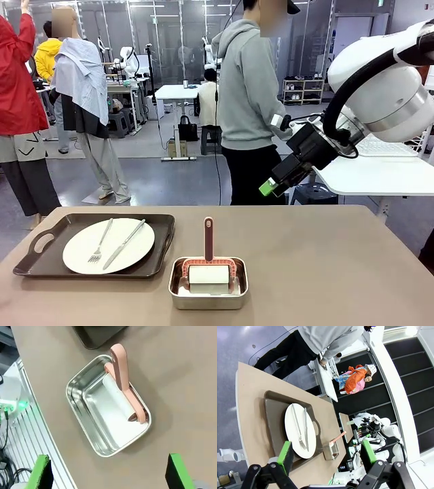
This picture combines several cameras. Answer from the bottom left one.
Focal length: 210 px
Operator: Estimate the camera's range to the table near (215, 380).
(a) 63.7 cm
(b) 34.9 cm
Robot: b
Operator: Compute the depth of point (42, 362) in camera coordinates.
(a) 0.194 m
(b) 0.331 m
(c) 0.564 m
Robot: c
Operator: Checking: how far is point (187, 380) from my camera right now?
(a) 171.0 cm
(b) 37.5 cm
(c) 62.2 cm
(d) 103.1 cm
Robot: b
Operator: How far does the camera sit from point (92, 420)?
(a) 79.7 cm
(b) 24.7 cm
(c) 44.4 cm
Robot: c
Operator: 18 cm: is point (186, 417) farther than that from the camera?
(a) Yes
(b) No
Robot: a
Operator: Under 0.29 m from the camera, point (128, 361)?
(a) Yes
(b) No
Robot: b
